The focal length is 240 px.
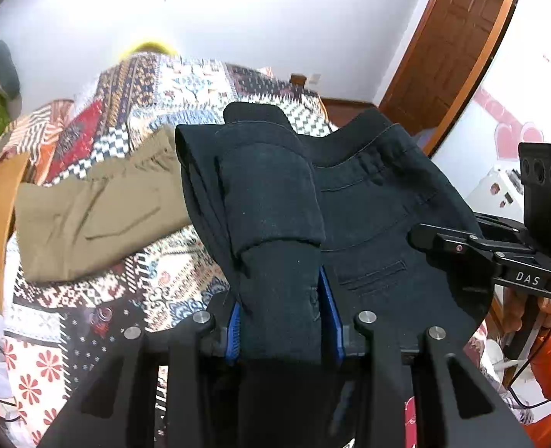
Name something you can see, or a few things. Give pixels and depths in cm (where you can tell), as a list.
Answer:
- patchwork quilt (92, 311): 20.5 cm
- wooden door (450, 38)

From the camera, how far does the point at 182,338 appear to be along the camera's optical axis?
67 millimetres

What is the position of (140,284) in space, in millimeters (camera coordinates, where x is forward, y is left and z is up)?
(226, 149, -68)

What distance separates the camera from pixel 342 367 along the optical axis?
65 millimetres

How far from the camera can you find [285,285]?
87 mm

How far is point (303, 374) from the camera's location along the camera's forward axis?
2.85 inches

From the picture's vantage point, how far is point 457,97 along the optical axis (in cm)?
87.2

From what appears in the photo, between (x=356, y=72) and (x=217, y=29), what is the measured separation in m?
1.291

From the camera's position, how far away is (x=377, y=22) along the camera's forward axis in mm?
1271

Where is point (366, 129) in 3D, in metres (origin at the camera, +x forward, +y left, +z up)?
(0.176, -0.076, 0.079)

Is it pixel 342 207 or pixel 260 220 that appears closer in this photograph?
pixel 260 220

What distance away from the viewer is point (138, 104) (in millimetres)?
414

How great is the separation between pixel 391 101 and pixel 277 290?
2408 mm

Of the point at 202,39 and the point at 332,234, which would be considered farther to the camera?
the point at 202,39

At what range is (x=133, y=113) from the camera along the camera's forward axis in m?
0.381

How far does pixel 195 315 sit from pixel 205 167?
0.076 m

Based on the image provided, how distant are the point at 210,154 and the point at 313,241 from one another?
7.4 centimetres
